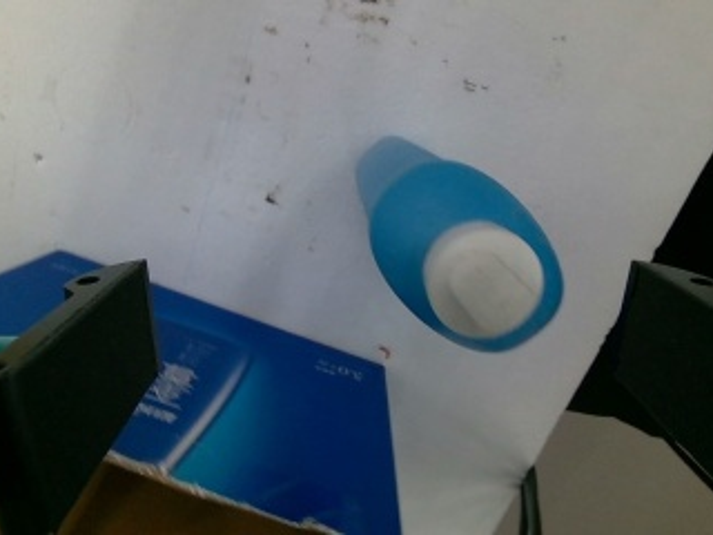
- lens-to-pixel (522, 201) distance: 32 centimeters
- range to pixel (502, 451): 38 centimeters
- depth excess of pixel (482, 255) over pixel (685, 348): 5 centimeters
